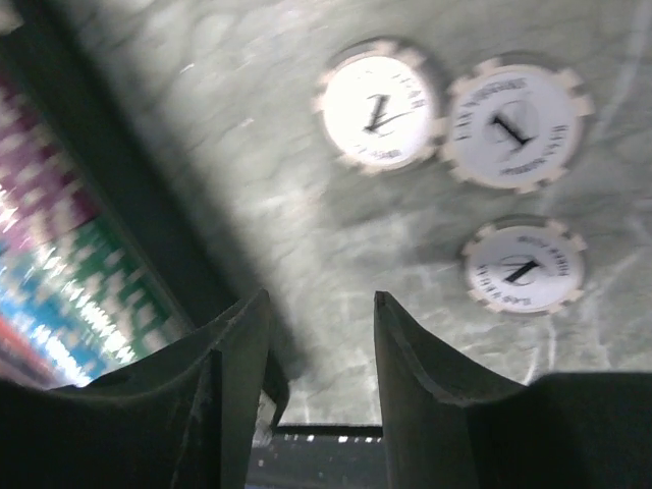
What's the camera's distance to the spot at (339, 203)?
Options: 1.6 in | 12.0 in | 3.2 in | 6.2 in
6.2 in
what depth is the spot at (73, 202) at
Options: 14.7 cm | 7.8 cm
14.7 cm
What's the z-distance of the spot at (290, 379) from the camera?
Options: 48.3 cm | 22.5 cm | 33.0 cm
22.5 cm
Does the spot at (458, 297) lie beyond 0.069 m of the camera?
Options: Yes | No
Yes
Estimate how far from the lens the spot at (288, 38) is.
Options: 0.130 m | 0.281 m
0.130 m
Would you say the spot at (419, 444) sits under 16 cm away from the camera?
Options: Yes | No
Yes
